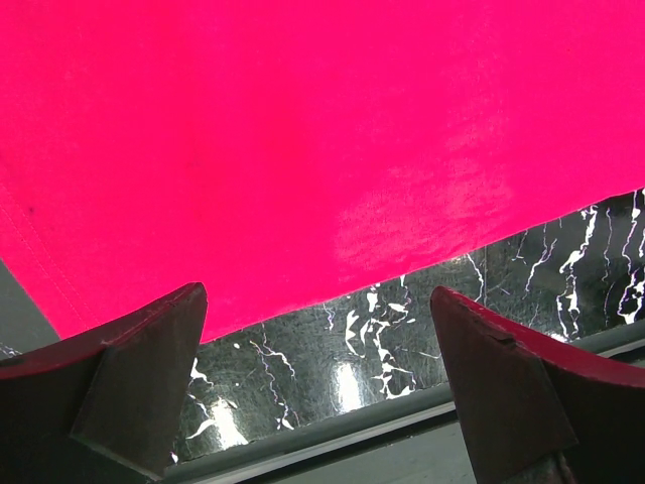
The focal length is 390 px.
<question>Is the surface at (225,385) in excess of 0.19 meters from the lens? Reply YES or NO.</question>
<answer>YES</answer>
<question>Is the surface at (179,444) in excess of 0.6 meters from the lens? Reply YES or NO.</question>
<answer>NO</answer>
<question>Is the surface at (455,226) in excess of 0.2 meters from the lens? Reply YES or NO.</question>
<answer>YES</answer>
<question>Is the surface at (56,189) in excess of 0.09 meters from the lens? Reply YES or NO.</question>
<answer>YES</answer>
